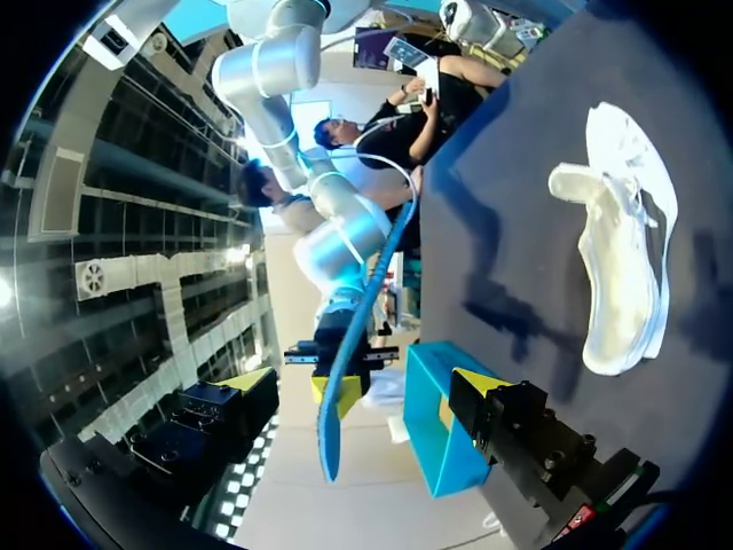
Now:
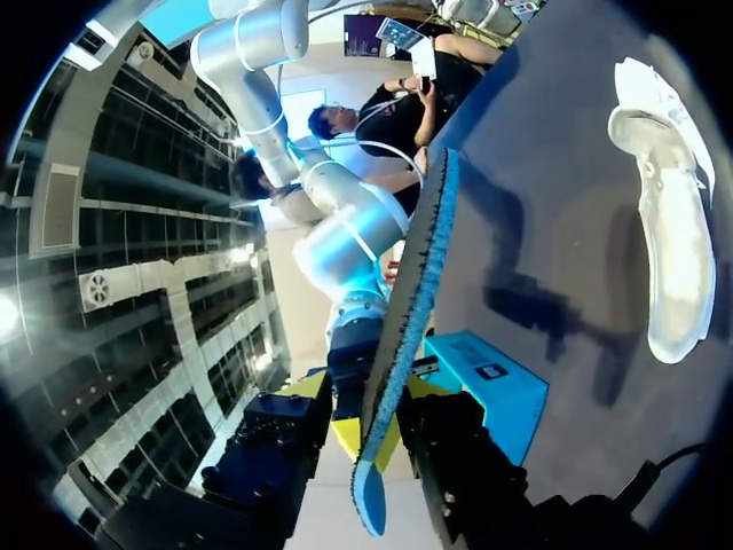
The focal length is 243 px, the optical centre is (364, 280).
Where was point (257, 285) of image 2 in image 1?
[250, 287]
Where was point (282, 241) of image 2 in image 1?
[279, 245]
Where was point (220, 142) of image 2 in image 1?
[224, 140]
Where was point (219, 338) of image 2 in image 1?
[210, 336]
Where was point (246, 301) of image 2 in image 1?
[239, 302]
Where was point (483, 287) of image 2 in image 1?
[462, 291]
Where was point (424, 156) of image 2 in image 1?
[419, 175]
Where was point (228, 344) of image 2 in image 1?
[218, 343]
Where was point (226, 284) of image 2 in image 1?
[220, 283]
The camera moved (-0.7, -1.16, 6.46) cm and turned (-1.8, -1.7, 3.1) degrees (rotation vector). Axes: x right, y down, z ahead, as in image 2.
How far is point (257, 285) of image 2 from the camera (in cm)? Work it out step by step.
Same point in image 1: (250, 287)
Lens distortion: too large to triangulate
Depth by eye ≈ 595.7 cm
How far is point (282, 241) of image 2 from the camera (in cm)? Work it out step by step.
Same point in image 1: (279, 245)
Lens distortion: small
Without the rotation = (279, 245) rotated by (1.8, 1.7, -3.1) degrees = (285, 242)
Parallax in x = 285 − 282 = 3 px, too small to triangulate
Depth by eye ≈ 223.1 cm
